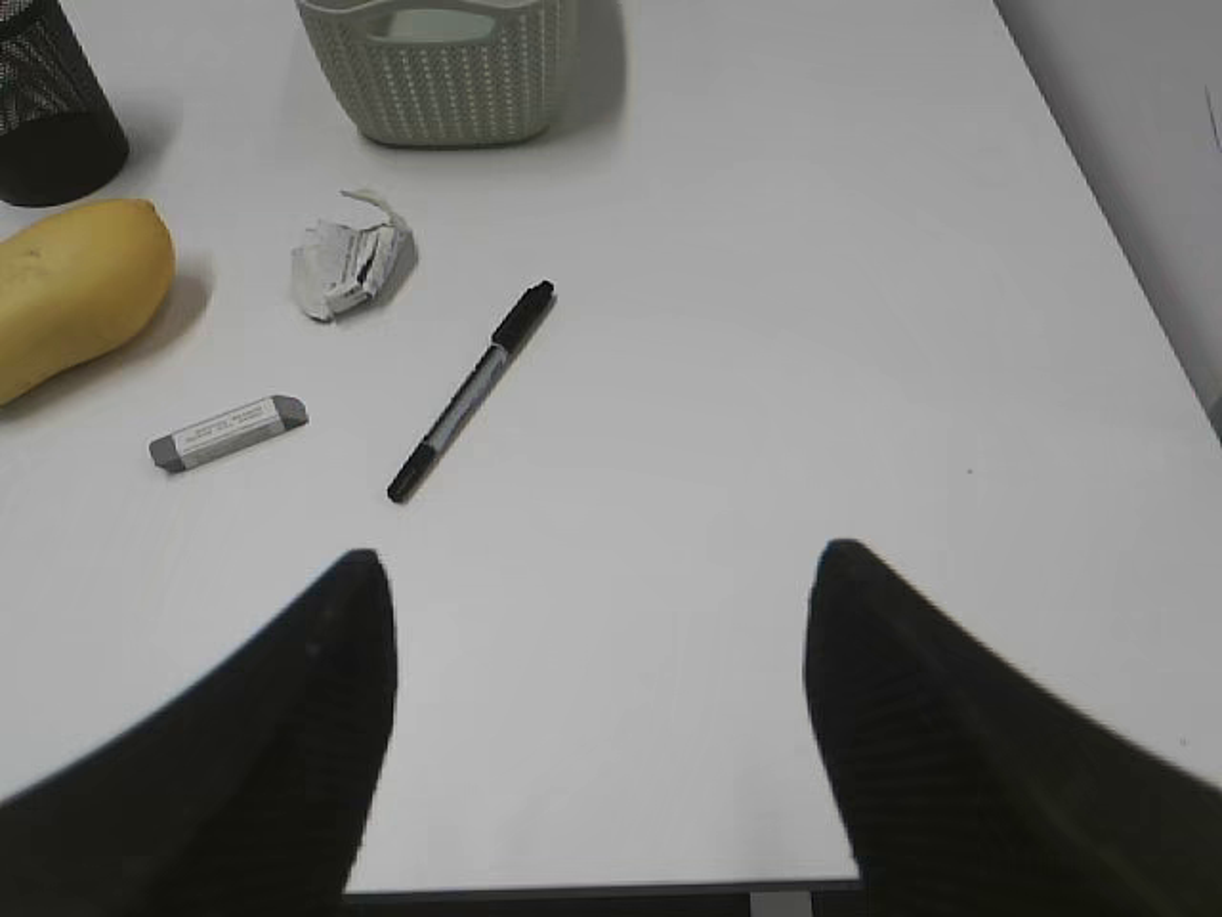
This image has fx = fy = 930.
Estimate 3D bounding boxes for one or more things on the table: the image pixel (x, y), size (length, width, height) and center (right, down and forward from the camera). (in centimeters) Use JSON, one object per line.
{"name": "crumpled white paper", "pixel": [337, 270], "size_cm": [6.3, 4.7, 2.4], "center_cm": [-13.0, -9.7, 46.5]}

